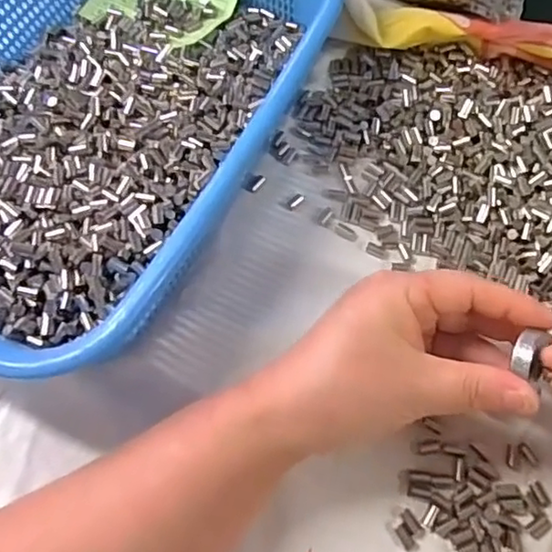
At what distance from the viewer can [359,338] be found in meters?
0.270

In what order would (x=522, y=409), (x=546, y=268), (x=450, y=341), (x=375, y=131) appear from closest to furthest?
(x=522, y=409) → (x=450, y=341) → (x=546, y=268) → (x=375, y=131)

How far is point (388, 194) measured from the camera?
366 millimetres

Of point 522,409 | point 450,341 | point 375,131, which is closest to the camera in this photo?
point 522,409

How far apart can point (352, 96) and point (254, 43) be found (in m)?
0.073

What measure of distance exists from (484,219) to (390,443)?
0.436 ft

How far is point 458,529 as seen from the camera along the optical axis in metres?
0.302

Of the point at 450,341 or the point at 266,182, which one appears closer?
the point at 450,341

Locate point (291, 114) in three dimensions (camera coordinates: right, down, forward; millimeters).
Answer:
(10, -104, 391)

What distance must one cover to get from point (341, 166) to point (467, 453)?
0.174 meters

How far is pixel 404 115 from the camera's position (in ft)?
1.211

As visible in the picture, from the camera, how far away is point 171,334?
0.348m

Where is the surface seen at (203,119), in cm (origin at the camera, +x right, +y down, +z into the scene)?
(-4.1, -9.2, 35.8)

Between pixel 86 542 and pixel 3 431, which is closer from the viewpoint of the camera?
pixel 86 542

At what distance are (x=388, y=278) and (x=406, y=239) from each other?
0.086 metres

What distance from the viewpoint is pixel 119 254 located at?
0.329 m

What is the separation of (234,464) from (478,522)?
0.121 metres

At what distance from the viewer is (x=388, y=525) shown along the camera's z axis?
308mm

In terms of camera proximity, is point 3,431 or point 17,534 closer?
point 17,534

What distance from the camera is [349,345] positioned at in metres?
0.270

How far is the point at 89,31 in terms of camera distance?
15.67 inches

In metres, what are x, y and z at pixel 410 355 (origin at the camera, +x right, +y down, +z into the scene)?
(0.057, 0.032, 0.268)

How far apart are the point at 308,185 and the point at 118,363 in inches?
5.69
